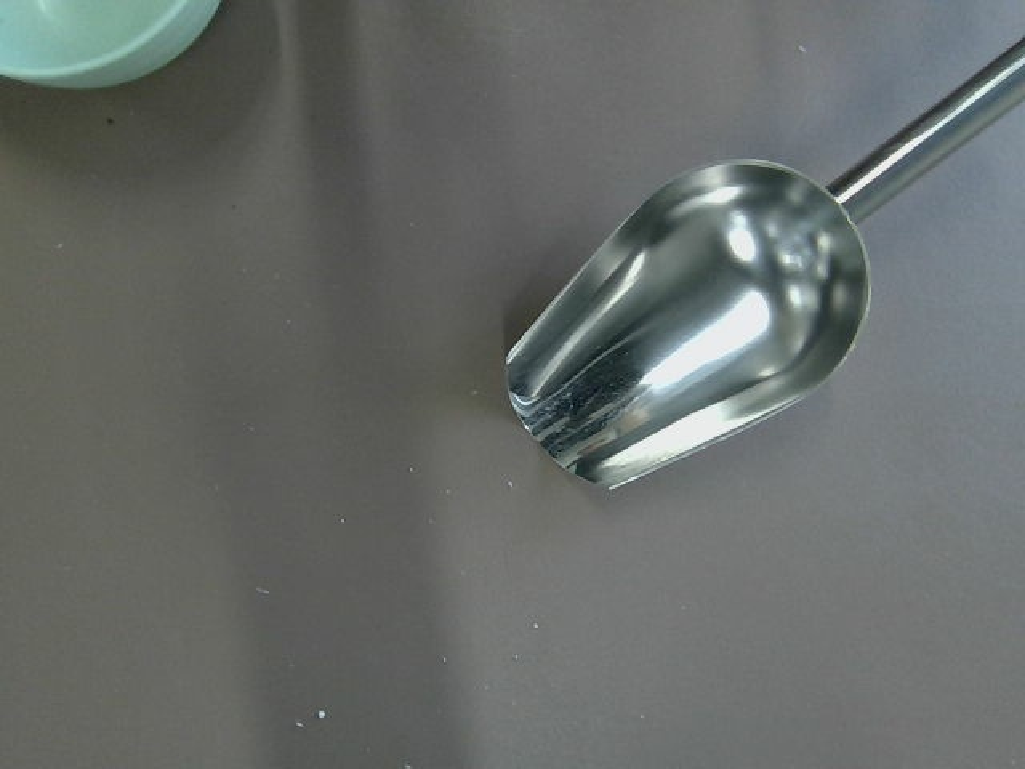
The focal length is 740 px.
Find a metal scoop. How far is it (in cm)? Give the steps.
Location: (689, 321)
Endpoints: (737, 160), (839, 364)
Apparent size = √((839 - 737)² + (364 - 160)²) = 228 px
Physical size ≈ 8.7 cm
Depth = focal length × physical size / apparent size = 740 × 8.7 / 228 = 28.2 cm
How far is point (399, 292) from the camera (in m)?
0.322
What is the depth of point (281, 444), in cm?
32.5
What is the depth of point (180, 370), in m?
0.324
